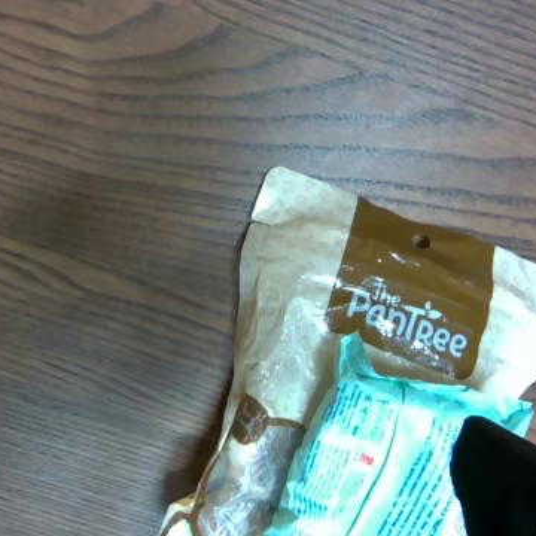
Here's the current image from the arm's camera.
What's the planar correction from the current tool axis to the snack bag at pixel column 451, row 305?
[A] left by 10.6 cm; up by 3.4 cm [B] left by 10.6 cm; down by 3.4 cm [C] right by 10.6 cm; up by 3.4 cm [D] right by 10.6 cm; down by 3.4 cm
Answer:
[D] right by 10.6 cm; down by 3.4 cm
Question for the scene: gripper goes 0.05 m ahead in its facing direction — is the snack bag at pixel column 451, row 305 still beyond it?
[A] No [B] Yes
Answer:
[B] Yes
